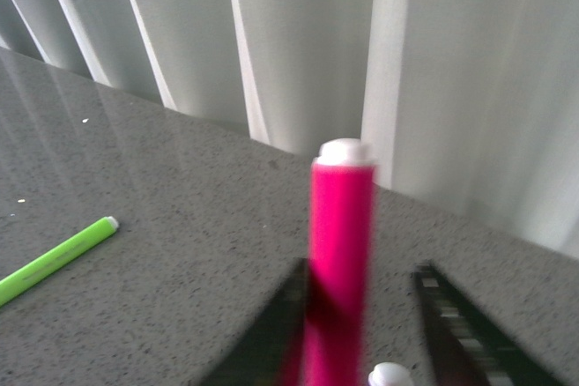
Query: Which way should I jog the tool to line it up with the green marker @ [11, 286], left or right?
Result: left
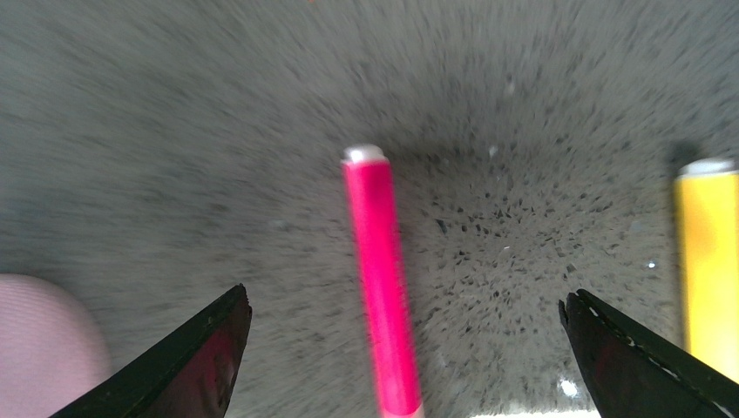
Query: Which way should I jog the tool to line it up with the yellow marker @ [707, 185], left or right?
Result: right
